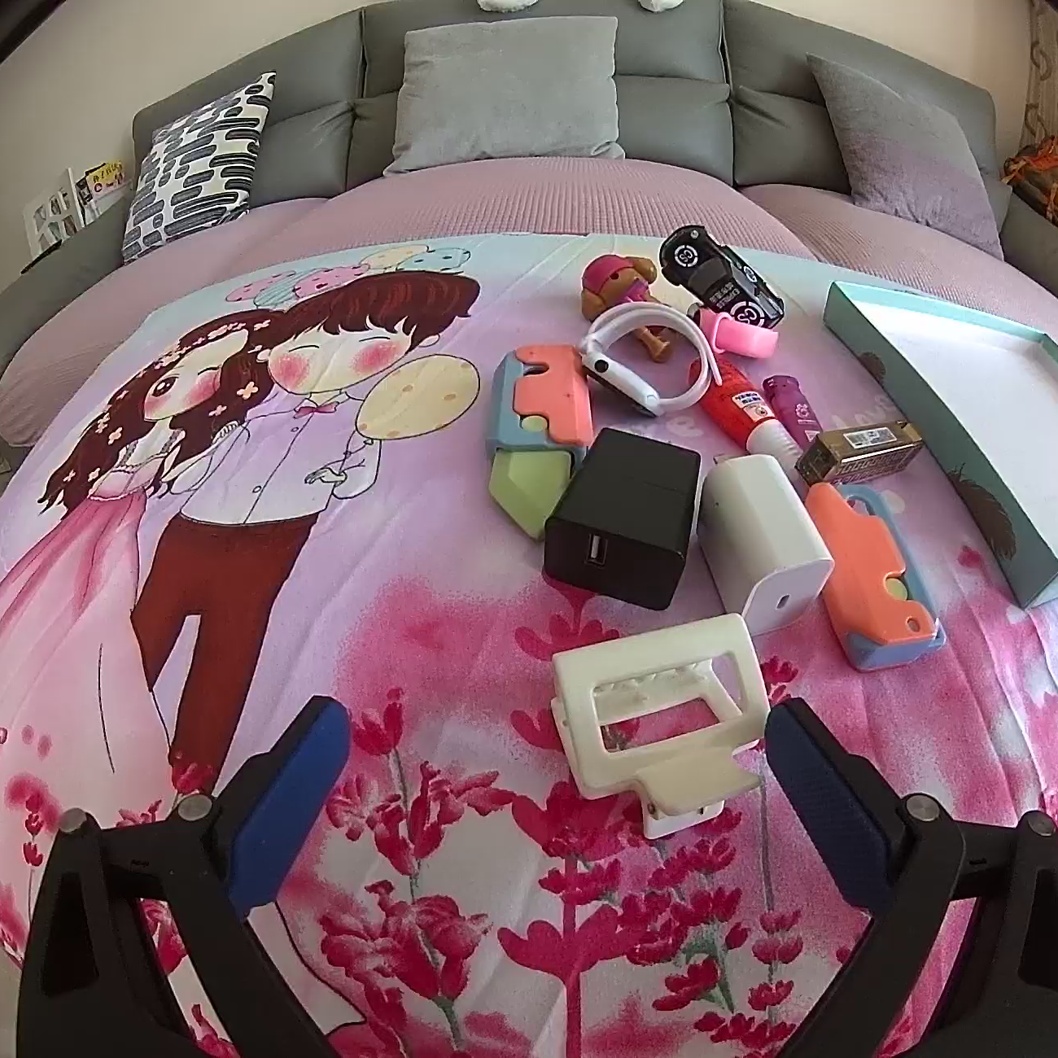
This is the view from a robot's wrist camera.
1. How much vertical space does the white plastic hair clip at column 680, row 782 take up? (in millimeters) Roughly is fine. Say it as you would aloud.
twenty-seven millimetres
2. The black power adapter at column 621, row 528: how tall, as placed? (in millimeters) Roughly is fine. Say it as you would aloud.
twenty-six millimetres
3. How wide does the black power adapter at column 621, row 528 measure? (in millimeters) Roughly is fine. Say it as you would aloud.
thirty-nine millimetres
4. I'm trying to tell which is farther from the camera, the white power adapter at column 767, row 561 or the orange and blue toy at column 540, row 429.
the orange and blue toy
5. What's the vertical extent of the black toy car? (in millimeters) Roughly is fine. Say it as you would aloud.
sixty-seven millimetres
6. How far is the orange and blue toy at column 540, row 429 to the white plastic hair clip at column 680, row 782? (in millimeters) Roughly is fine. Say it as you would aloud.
one hundred thirty-three millimetres
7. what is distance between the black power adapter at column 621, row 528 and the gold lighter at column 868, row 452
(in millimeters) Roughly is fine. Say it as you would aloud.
one hundred twelve millimetres
